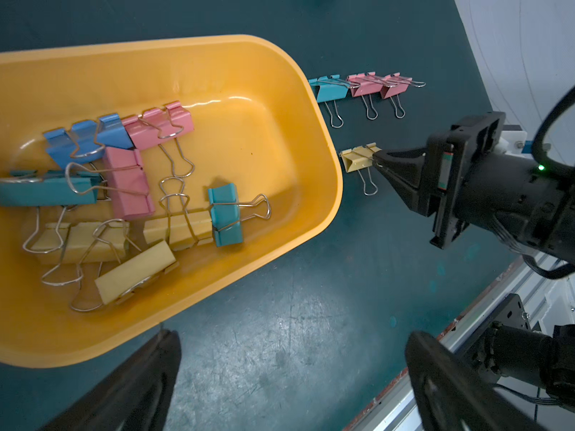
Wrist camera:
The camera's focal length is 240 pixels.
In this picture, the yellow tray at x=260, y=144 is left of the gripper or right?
Left

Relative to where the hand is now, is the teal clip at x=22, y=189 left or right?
Left

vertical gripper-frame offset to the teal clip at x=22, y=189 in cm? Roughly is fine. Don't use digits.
Three centimetres up

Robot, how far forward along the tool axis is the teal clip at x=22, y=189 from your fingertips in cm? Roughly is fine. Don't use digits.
Eight centimetres

